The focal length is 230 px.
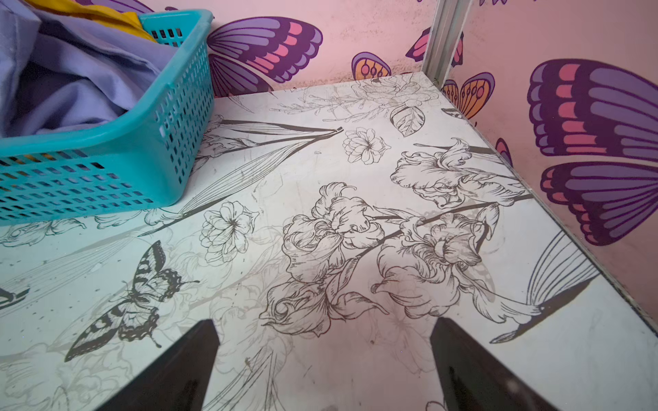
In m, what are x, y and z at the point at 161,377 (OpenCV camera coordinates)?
(-0.047, 0.047, 0.067)

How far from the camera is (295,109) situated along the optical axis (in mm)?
339

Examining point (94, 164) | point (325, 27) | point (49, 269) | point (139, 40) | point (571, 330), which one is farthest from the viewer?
point (325, 27)

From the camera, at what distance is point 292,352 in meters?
0.16

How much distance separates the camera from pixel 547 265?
184mm

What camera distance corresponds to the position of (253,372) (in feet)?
0.50

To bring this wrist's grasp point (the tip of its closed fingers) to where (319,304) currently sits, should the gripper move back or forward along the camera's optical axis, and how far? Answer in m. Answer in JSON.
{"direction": "forward", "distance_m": 0.080}

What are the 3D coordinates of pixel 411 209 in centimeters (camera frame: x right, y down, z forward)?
(8.5, 0.7, 22.3)

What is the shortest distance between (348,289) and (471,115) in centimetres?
34.2

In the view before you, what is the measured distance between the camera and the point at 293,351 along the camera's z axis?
0.16 m

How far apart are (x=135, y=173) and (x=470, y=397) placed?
0.25 meters

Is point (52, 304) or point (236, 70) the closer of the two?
point (52, 304)

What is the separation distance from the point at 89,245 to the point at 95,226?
0.87 inches

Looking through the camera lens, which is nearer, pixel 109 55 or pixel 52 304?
pixel 52 304

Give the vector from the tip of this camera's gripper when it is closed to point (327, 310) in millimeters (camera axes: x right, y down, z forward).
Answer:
(2, 25, 77)

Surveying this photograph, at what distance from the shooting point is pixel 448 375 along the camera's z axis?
0.09 metres

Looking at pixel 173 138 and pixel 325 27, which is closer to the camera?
pixel 173 138

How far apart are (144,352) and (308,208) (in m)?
0.16

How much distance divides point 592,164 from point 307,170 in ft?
0.91

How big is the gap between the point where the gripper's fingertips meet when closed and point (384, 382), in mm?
84

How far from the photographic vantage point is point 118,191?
0.680 ft

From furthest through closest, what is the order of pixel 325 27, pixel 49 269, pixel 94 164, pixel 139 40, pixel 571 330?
pixel 325 27
pixel 139 40
pixel 49 269
pixel 94 164
pixel 571 330

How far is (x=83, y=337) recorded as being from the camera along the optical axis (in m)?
0.17

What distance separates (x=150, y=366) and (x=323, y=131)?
10.80 inches

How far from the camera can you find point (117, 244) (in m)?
0.22

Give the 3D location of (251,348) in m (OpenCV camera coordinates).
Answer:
(-0.050, 0.095, 0.160)

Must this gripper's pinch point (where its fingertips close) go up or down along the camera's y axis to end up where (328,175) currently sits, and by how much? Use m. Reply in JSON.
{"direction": "up", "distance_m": 0.078}
